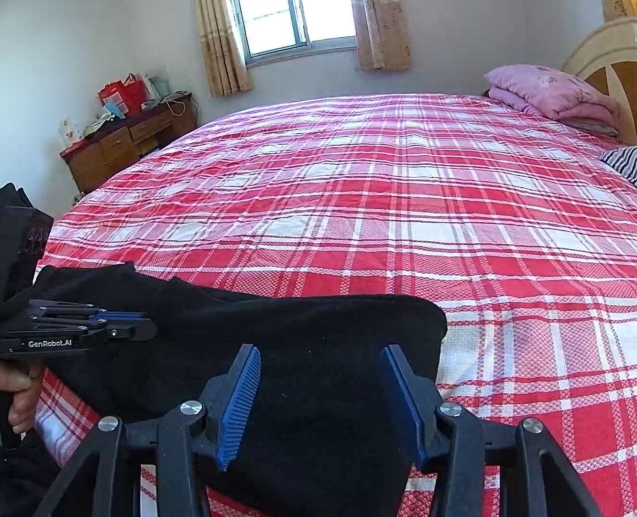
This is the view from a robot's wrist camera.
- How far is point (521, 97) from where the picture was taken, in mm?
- approx. 783 mm
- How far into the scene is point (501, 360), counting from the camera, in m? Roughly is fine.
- approx. 0.14 m
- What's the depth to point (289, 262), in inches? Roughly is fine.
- approx. 11 in
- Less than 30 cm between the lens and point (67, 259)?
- nope
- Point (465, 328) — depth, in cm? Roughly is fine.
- approx. 17 cm
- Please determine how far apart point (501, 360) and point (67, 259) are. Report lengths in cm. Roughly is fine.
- approx. 65 cm
